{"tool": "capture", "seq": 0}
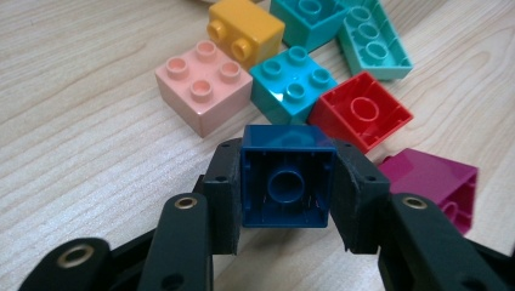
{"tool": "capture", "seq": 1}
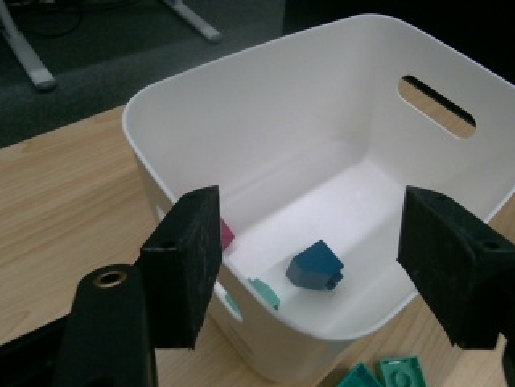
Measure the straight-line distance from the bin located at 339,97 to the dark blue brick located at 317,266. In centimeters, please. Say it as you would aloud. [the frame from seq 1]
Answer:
Eighteen centimetres
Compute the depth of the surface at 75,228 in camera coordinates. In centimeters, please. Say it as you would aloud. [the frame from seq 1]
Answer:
Thirty-one centimetres
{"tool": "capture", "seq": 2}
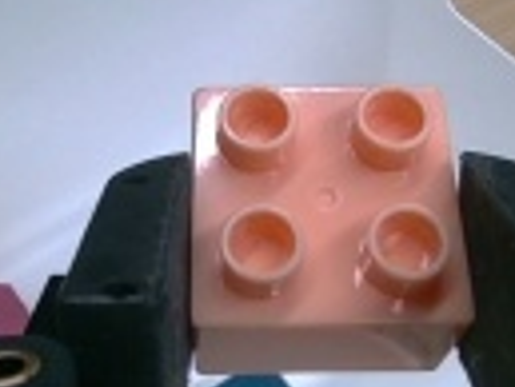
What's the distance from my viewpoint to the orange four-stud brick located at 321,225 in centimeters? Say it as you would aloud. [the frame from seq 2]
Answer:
Ten centimetres
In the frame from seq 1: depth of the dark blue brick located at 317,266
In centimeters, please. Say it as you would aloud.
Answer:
Twenty-seven centimetres
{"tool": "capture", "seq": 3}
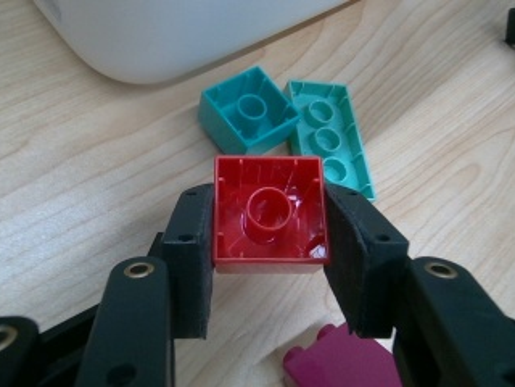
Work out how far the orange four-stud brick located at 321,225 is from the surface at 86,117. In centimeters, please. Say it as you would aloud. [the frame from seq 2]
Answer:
Twenty-two centimetres
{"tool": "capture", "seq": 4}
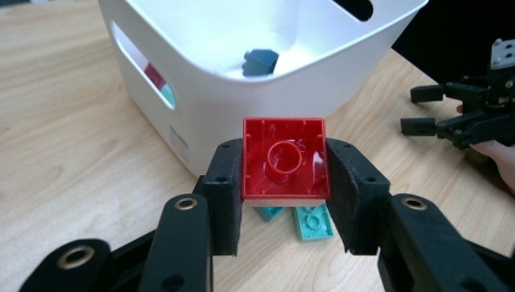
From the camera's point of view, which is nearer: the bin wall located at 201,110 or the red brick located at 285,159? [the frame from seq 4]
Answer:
The red brick
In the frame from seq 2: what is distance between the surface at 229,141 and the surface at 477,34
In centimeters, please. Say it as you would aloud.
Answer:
Twenty-seven centimetres
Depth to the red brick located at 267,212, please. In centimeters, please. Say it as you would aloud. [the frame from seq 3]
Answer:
Ten centimetres
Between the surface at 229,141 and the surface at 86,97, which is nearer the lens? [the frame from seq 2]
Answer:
The surface at 229,141
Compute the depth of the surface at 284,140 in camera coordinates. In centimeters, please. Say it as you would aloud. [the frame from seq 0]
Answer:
Nine centimetres
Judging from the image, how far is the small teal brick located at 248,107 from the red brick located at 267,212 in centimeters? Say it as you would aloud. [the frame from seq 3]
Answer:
Seven centimetres
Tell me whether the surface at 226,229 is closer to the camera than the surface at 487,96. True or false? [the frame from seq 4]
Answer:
True
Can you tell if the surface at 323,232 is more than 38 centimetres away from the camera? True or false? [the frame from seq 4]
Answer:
False
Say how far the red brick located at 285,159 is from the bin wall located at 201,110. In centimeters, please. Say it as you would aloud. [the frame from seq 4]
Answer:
Seven centimetres
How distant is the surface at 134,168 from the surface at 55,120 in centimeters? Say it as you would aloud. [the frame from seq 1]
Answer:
One hundred ten centimetres
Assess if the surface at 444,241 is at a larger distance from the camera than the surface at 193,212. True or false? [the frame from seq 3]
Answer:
True
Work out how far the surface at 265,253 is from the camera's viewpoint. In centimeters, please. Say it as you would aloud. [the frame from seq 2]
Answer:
Ten centimetres
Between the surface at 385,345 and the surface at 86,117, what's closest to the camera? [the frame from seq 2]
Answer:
The surface at 385,345
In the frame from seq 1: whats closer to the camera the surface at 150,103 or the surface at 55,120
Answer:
The surface at 150,103
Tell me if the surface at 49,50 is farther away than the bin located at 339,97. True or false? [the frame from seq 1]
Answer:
True
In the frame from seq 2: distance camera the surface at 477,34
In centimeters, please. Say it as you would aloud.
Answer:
Thirty-five centimetres
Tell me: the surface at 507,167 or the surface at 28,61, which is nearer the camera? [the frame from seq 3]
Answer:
The surface at 28,61
